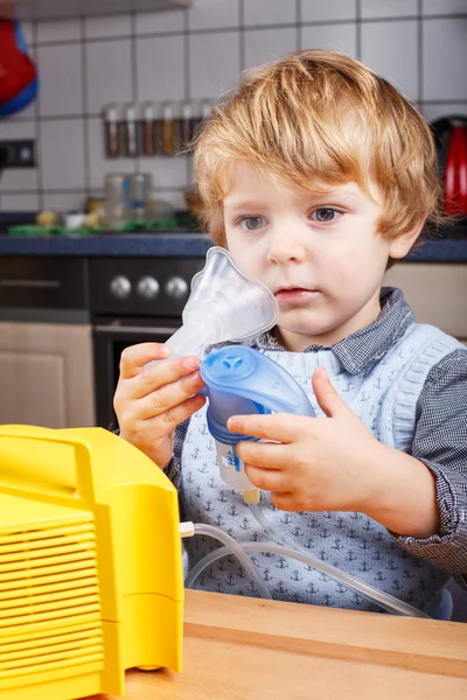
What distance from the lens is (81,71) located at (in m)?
3.05

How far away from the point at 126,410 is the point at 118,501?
0.24 m

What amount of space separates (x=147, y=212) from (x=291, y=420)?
230 centimetres

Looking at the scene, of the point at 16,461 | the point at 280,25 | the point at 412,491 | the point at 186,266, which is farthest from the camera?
the point at 280,25

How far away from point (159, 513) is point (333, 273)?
0.42 m

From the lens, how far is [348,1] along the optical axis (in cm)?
271

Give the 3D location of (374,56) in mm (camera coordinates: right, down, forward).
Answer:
(434, -905, 2713)

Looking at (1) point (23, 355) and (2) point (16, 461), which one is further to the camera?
(1) point (23, 355)

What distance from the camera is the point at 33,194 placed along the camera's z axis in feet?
10.4

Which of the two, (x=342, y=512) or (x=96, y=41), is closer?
(x=342, y=512)

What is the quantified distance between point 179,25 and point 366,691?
266cm

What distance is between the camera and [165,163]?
9.78ft

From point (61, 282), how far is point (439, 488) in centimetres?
183

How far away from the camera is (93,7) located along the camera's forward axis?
289cm

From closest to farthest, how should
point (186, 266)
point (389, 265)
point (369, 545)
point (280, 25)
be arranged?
point (369, 545), point (389, 265), point (186, 266), point (280, 25)

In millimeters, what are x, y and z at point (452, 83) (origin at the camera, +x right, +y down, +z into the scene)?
(663, -808, 2666)

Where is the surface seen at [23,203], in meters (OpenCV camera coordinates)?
(-0.76, -0.53, 3.19)

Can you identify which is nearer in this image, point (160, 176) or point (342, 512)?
point (342, 512)

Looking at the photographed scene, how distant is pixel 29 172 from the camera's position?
3164mm

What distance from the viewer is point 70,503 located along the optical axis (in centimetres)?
58

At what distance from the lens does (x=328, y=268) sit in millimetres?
936

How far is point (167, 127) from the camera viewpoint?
293 cm

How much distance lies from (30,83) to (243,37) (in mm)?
802
